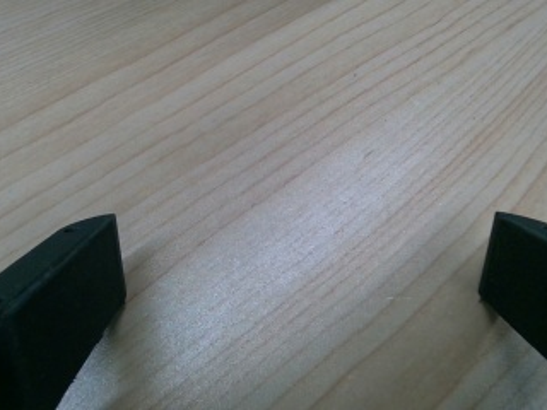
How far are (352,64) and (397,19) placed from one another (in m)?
0.028

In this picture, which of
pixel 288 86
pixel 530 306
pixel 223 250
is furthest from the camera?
pixel 288 86

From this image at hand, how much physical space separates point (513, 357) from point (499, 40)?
4.15 inches

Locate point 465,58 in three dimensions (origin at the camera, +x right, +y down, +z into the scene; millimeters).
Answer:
(63, -48, 124)

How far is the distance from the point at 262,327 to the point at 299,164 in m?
0.045

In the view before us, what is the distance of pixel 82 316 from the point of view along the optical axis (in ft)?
0.205

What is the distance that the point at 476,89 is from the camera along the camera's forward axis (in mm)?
118

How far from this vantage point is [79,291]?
2.42 inches

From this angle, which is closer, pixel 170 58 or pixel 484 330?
pixel 484 330

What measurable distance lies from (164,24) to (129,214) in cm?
7.4

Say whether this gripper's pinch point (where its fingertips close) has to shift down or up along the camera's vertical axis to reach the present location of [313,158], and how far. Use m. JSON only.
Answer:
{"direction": "up", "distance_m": 0.021}

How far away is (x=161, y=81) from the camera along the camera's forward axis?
0.117 meters

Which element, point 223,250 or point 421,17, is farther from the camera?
point 421,17

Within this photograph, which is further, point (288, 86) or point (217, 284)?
point (288, 86)

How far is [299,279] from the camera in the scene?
0.290 ft

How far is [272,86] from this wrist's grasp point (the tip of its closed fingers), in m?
0.046

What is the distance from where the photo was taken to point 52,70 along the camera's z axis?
118 millimetres

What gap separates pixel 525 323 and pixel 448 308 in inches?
0.67

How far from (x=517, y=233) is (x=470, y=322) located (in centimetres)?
2.5

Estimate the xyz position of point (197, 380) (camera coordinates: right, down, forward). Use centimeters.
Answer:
(-1.6, 3.7, 7.8)

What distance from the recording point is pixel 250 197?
9.8cm

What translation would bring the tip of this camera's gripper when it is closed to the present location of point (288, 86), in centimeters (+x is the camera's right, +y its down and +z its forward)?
(-0.1, -4.5, 0.3)

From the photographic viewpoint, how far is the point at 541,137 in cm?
11.0

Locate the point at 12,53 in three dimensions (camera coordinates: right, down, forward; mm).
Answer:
(-88, -51, 121)

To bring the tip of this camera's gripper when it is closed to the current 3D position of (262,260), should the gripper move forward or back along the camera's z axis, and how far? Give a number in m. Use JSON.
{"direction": "back", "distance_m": 0.023}

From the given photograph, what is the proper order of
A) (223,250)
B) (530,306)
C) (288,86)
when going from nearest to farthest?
(530,306) < (223,250) < (288,86)

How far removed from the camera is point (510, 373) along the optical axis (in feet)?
0.250
